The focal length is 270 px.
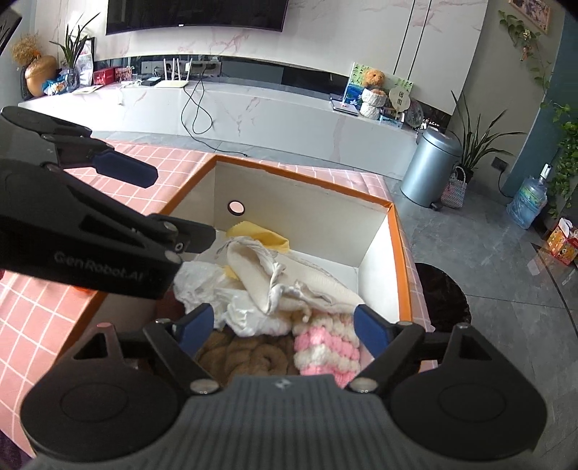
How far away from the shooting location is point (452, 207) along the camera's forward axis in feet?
4.739

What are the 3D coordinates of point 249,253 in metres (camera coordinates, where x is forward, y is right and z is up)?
(0.266, -0.035, -0.010)

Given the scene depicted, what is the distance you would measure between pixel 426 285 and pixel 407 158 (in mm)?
1051

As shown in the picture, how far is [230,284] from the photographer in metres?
0.233

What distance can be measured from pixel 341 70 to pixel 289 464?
1.734 m

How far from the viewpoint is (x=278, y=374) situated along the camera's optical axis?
0.197 meters

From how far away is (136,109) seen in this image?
1.338 m

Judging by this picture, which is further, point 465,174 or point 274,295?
point 465,174

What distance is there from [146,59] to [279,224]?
183.3 cm

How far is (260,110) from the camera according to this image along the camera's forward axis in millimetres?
1349

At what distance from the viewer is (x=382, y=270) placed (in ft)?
0.880

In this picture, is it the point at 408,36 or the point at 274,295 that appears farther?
the point at 408,36

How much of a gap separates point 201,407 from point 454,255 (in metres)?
1.367

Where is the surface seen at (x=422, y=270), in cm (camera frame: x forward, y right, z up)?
(65.9, 37.0, -7.3)

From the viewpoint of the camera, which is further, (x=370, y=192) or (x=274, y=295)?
(x=370, y=192)

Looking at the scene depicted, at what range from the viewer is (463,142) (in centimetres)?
141.7

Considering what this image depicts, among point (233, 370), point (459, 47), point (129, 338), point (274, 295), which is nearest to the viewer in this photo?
point (129, 338)

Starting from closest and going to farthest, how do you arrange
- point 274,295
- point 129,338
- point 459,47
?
point 129,338 < point 274,295 < point 459,47

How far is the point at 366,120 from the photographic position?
1.335 metres

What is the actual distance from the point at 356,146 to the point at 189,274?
143.7 cm

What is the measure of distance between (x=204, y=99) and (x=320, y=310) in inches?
57.77

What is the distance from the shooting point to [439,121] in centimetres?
146.3

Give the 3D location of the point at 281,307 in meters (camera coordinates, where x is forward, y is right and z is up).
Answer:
(0.206, -0.003, -0.050)
